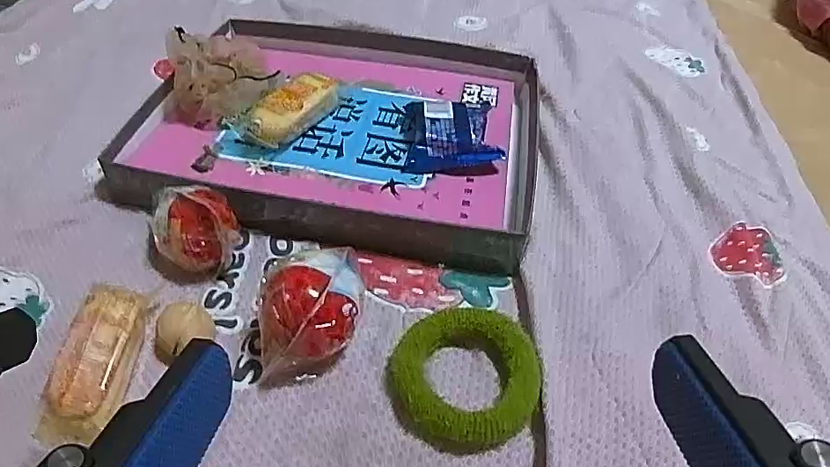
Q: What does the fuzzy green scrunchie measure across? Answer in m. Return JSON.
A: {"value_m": 0.074}
